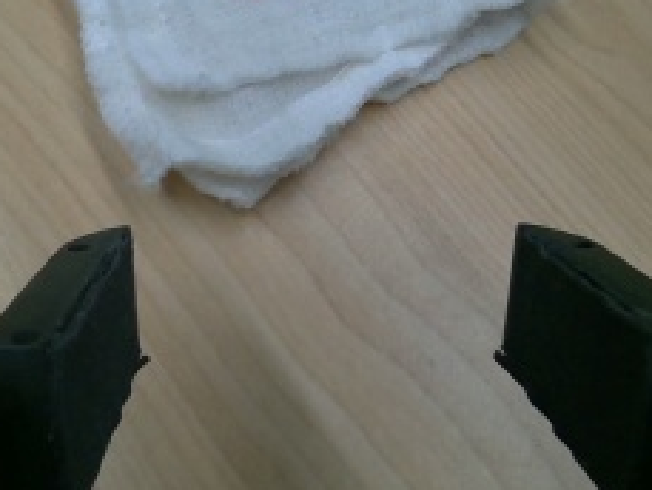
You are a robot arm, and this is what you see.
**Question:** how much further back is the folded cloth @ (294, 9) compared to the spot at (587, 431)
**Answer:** Depth difference is 8.2 centimeters.

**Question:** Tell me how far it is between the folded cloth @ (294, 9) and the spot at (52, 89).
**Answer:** approx 6.9 centimeters

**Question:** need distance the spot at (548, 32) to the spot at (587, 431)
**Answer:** roughly 15.8 centimeters

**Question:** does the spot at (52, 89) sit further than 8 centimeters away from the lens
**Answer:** yes

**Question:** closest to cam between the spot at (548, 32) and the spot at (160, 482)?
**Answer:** The spot at (160, 482), by the look of it.

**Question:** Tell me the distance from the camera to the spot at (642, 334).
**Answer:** 7.1 centimeters, roughly.

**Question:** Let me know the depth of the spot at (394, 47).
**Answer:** It's 17.3 centimeters away.

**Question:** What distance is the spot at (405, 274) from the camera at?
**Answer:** The depth is 16.8 centimeters.

